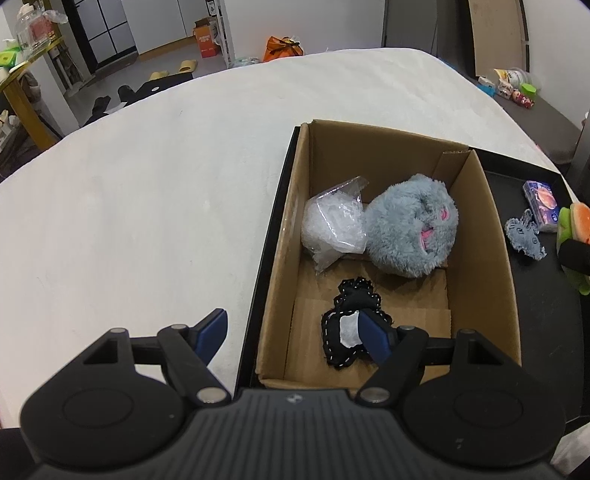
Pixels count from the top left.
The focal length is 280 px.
Q1. In this picture, how far from the camera is the point at <148, 93>?
A1. 96.7 centimeters

Q2. Which one's nearer, the point at <228, 10> or the point at <204, 304>?
A2. The point at <204, 304>

Q3. What's the distance from my viewpoint to the point at <474, 298>?
A3. 17.6 centimeters

Q4. How far is the point at <364, 215> from me, looking through this camera?
A4. 21.3 centimeters

Q5. Estimate the distance from the camera to the point at <303, 144>.
A5. 19.4 centimeters

